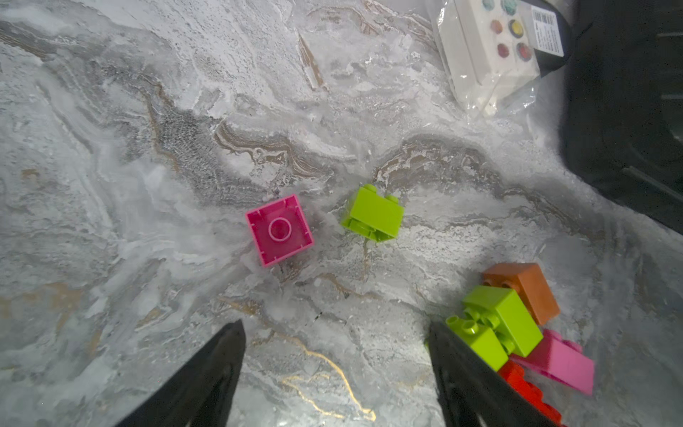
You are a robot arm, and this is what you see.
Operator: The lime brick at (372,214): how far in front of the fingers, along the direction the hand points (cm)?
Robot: 6.4
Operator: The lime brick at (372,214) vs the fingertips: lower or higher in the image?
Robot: higher
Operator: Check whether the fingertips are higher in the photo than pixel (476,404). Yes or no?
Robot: yes
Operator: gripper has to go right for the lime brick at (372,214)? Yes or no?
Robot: yes
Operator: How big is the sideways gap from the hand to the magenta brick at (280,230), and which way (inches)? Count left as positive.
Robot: +1.4
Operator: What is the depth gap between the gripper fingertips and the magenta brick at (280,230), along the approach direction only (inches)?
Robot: 2.4
